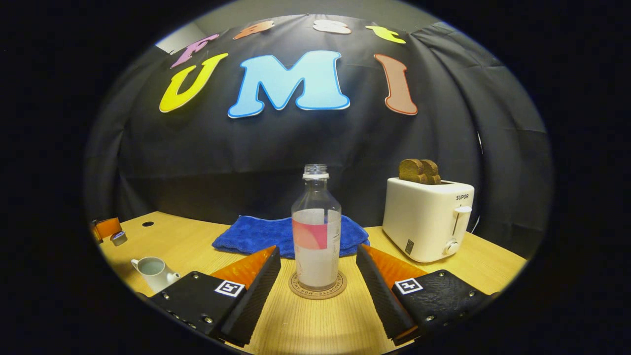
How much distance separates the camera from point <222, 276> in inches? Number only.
3
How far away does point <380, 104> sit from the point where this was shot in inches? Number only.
16
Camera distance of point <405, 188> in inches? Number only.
11
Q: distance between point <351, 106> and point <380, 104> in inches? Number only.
4
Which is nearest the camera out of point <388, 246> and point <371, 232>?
point <388, 246>
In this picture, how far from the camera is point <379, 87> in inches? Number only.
16
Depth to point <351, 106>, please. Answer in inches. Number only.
16
